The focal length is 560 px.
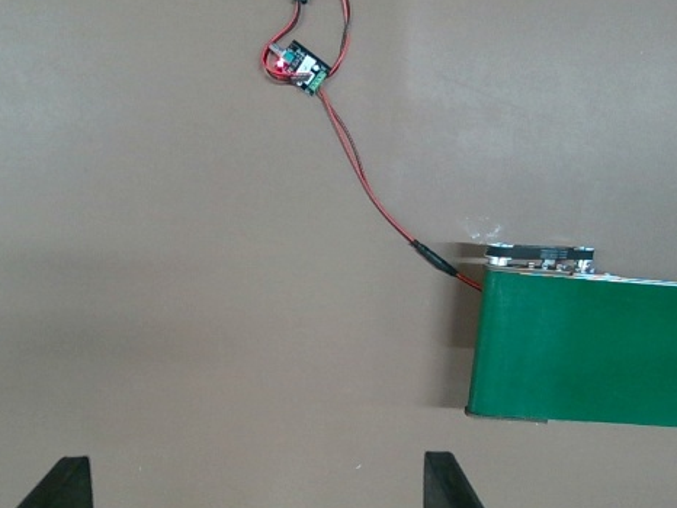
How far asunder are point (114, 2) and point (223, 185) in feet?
0.703

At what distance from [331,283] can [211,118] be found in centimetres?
21.8

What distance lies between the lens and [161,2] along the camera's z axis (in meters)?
0.558

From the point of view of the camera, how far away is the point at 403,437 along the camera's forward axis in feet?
2.144

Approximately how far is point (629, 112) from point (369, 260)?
318 mm

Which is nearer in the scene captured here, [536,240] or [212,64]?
[212,64]

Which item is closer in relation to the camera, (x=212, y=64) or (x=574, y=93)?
(x=212, y=64)

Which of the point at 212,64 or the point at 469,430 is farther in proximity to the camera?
the point at 469,430

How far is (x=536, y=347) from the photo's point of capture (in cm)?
57.7

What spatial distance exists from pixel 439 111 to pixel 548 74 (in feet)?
0.394

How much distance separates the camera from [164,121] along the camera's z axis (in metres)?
0.575

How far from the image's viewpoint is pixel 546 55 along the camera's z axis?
0.603 m

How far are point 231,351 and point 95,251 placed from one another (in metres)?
0.184

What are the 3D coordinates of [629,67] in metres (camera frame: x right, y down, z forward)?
(0.305, -0.197, 0.613)

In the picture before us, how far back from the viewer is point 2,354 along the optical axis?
1.954 ft

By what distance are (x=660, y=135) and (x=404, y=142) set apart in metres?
0.276

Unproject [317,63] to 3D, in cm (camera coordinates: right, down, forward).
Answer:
(-2.2, -19.5, 57.3)

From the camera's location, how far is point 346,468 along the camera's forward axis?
65.3 centimetres

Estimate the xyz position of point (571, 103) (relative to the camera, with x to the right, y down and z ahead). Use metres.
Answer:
(0.246, -0.159, 0.613)

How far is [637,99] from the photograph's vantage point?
0.618 m

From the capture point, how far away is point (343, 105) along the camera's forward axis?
59.1 centimetres
